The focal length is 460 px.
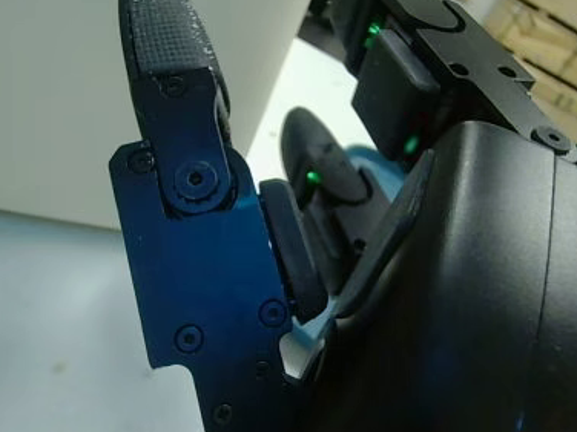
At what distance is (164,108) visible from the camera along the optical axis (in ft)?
0.255

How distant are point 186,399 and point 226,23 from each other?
14.9 cm

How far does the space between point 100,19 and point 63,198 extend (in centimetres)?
8.3

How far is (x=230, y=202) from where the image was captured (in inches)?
3.02

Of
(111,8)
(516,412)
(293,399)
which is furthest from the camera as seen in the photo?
(111,8)

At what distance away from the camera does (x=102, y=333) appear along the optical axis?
0.194 meters

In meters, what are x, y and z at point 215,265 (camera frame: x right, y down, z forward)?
(-0.012, 0.008, 0.075)

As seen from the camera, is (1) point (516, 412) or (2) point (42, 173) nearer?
(1) point (516, 412)

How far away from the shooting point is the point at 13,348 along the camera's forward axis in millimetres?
174

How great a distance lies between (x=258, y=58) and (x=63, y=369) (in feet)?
0.467

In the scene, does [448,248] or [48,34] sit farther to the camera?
[48,34]

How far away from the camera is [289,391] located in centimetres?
7.3

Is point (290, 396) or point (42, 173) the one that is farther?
point (42, 173)

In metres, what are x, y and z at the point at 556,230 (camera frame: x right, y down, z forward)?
(0.037, 0.002, 0.061)

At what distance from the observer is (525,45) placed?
308.9 centimetres

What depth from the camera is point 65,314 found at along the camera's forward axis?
0.633 ft

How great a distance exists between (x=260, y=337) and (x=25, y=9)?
0.496 feet

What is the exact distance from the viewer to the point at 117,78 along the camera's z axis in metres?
0.183

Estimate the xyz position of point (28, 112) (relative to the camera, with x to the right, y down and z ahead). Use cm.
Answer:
(-10.0, -4.0, 18.4)

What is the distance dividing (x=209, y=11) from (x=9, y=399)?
0.506ft

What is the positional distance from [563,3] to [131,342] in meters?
3.667

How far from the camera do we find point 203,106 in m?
0.078

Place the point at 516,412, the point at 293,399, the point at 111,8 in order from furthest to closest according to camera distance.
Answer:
1. the point at 111,8
2. the point at 293,399
3. the point at 516,412
